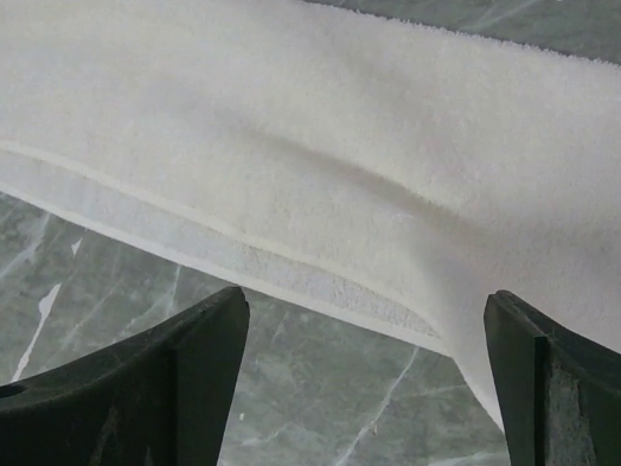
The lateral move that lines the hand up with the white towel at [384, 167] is 0.2 in right.
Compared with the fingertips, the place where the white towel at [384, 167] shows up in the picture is higher.
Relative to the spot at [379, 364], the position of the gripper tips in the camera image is higher.
